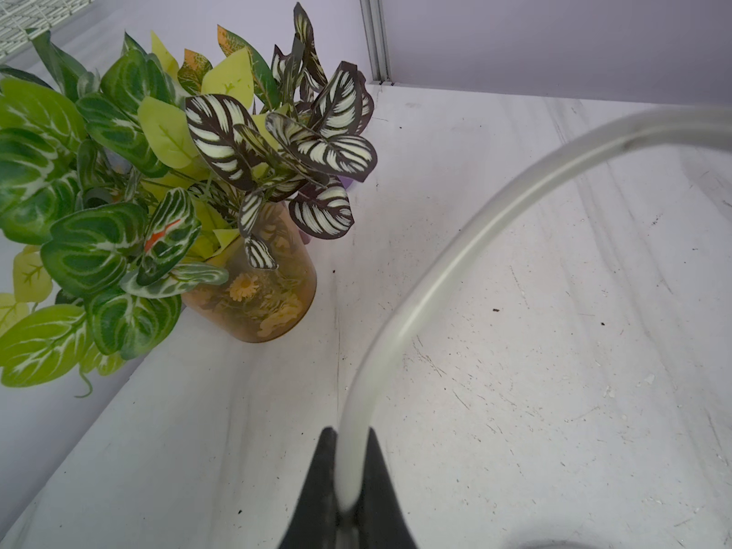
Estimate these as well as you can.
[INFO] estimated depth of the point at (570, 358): 0.314 m
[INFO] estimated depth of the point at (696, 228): 0.359 m
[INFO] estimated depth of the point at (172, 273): 0.176 m
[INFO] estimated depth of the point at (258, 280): 0.307 m
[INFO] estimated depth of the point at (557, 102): 0.514 m
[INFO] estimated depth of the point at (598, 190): 0.410 m
